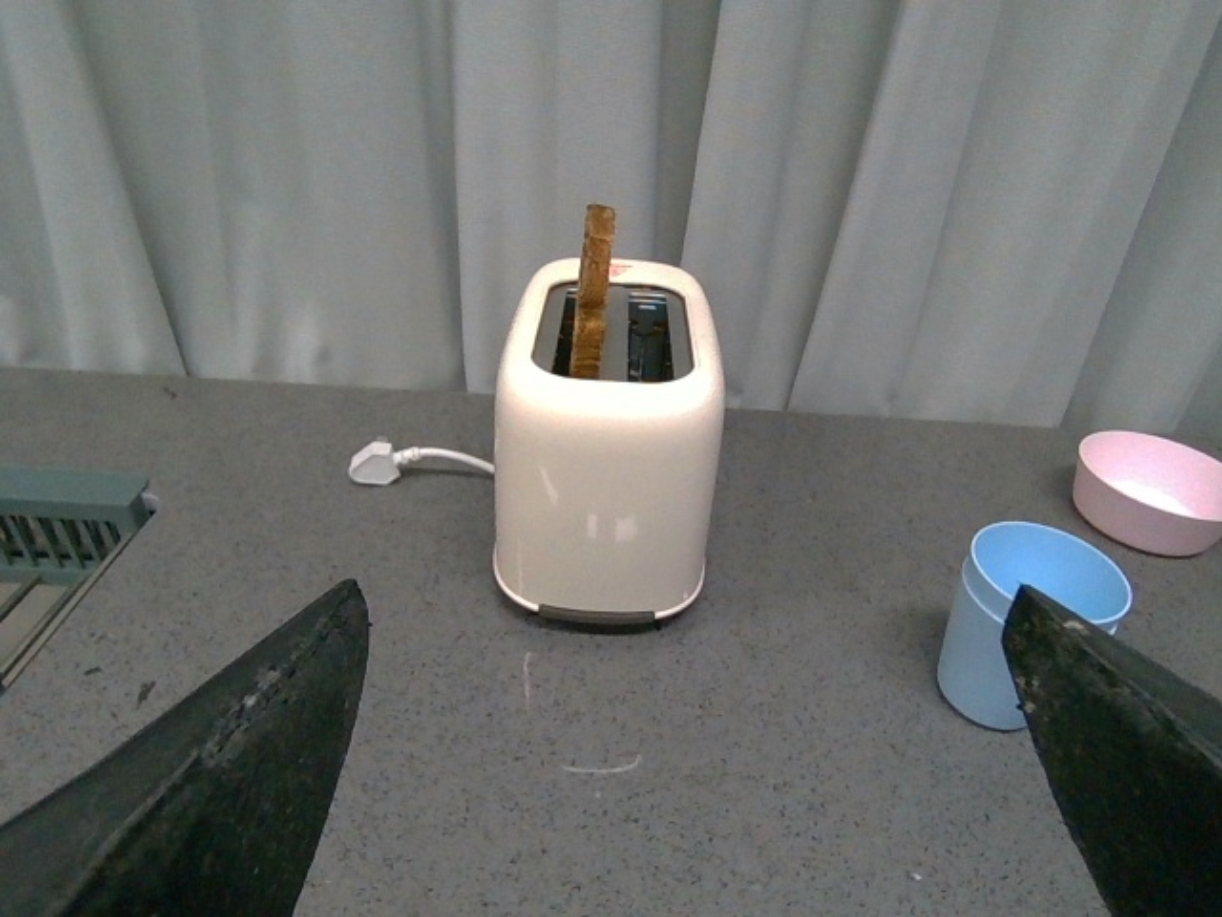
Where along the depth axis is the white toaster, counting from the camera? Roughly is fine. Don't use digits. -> Forty-one centimetres.
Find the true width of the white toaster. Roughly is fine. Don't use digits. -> Twelve centimetres.
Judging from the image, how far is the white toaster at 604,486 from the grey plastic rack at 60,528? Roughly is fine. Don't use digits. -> Forty-four centimetres.
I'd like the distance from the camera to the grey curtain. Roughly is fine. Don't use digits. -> Sixty-one centimetres.
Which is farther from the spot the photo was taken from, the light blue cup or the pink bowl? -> The pink bowl.
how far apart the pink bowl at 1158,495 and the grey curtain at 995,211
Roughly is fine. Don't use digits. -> Twenty-seven centimetres.
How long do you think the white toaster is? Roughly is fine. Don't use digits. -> Twenty-two centimetres.
